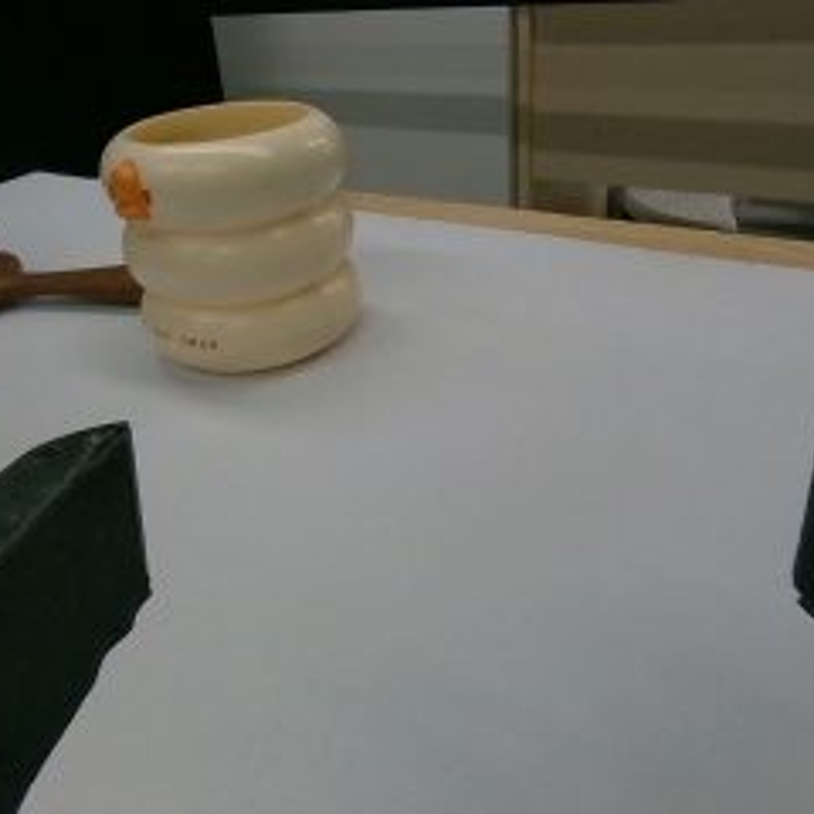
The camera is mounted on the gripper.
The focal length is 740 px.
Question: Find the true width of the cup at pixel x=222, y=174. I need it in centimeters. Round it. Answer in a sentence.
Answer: The real-world width of the cup at pixel x=222, y=174 is close to 9 cm.

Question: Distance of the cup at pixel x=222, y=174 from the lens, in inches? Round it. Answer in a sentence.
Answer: In camera coordinates, the cup at pixel x=222, y=174 has a depth of 11 in.

